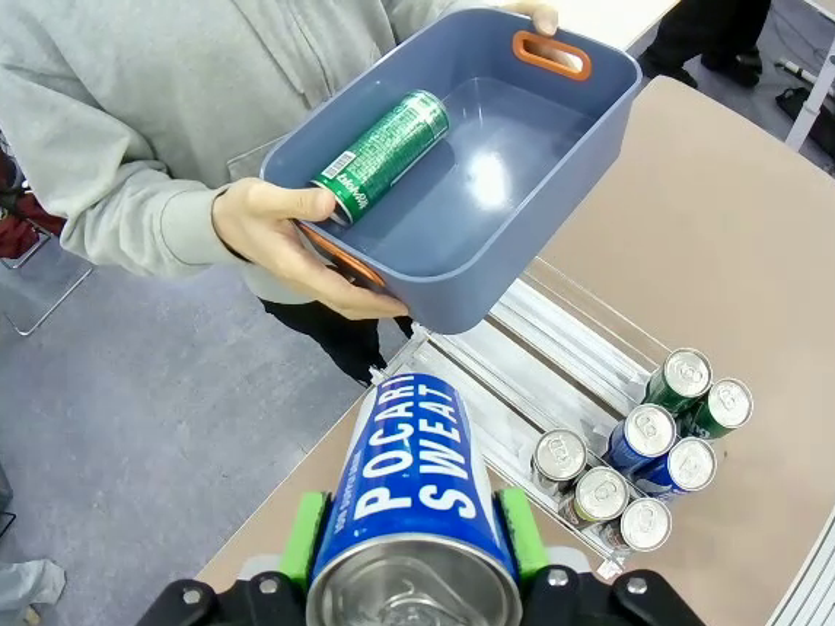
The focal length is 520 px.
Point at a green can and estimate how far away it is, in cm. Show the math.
Pixel: (373, 163)
Endpoints: (364, 134), (401, 176)
Apparent span = √((401 − 364)² + (176 − 134)²) = 56 px
Real span ≈ 4.8 cm
Distance from the camera = focal length × real span ÷ apparent span = 520 × 4.8 ÷ 56 = 44.6 cm
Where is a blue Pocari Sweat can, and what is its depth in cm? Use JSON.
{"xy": [411, 597], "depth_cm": 10.5}
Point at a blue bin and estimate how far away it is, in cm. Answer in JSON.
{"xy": [538, 124], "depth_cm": 46.2}
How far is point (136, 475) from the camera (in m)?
1.618
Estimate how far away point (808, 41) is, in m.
1.987
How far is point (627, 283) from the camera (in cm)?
66.6
